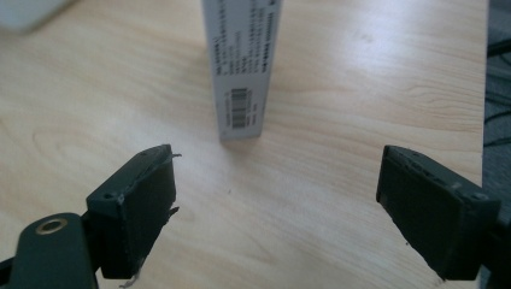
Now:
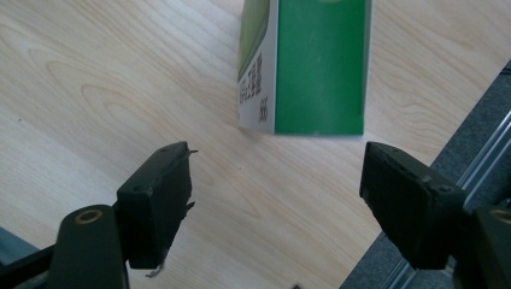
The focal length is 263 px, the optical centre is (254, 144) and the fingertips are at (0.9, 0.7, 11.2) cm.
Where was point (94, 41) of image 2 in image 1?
[58, 91]
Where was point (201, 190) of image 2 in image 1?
[178, 232]
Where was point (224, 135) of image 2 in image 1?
[203, 154]
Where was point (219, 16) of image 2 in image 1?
[187, 54]
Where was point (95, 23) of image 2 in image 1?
[63, 78]
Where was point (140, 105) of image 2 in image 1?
[99, 138]
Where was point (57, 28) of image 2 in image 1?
[23, 87]
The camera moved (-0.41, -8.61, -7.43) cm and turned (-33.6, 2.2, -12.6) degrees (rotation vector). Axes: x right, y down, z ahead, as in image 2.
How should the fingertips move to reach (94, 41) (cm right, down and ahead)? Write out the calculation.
Same point in image 1: (58, 91)
Lens distortion: small
With the camera's turn undone = (58, 91) rotated by (33.6, -2.2, 12.6) degrees = (-12, -205)
Disparity in y = -205 - 41 = -246 px
Pixels from centre = -205 - 144 = -349 px
Depth = (focal length · move down - pixels from centre · move ahead) / disparity = (263 · (-8.61) - (-349) · (-7.43)) / (-246) = (-2264.43 - 2593.07) / (-246) = -4857.5 / (-246) = 19.7 cm
Right of the camera ≈ -12.2 cm
Down from the camera ≈ -7.8 cm
Offset = (right, down, depth) - fingertips = (-12.2, -7.8, 19.7) - (0.9, 0.7, 11.2) = (-13.1, -8.5, 8.5) cm
Would closing now pinch that exact spot? no
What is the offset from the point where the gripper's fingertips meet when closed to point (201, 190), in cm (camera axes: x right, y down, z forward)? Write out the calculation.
Same point in image 1: (178, 232)
Lens distortion: small
With the camera's turn undone = (178, 232) rotated by (33.6, -2.2, 12.6) degrees = (167, 54)
Disparity in y = 54 - 190 = -136 px
Pixels from centre = 54 - 144 = -90 px
Depth = (focal length · move down - pixels from centre · move ahead) / disparity = (263 · (-8.61) - (-90) · (-7.43)) / (-136) = (-2264.43 - 668.7) / (-136) = -2933.13 / (-136) = 21.6 cm
Right of the camera = (x - centre x) · depth / focal length = (201 - 254) · 21.6 / 263 = -4.4 cm
Down from the camera = (y - centre y) · depth / focal length = (190 - 144) · 21.6 / 263 = 3.8 cm
Offset = (right, down, depth) - fingertips = (-4.4, 3.8, 21.6) - (0.9, 0.7, 11.2) = (-5.3, 3.1, 10.4) cm
Would closing now pinch that exact spot? no
